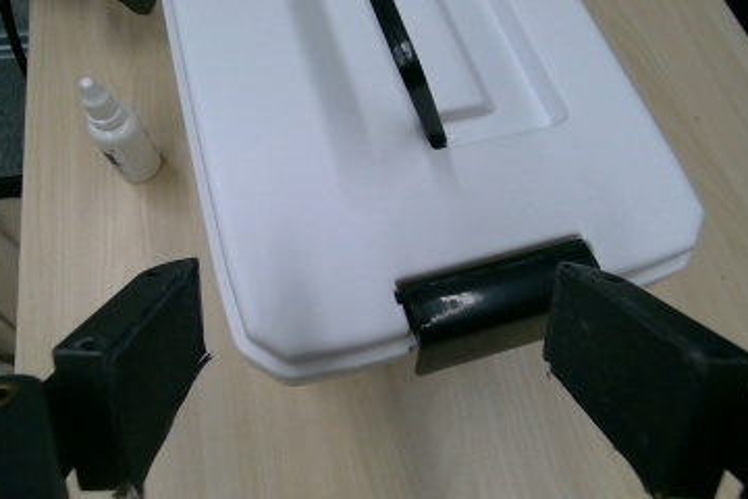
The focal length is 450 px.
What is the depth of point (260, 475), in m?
0.26
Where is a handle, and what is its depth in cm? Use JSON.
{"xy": [410, 67], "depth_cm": 15.7}
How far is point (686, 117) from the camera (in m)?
0.36
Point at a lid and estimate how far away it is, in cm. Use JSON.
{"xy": [389, 165], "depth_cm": 16.3}
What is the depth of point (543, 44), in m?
0.19
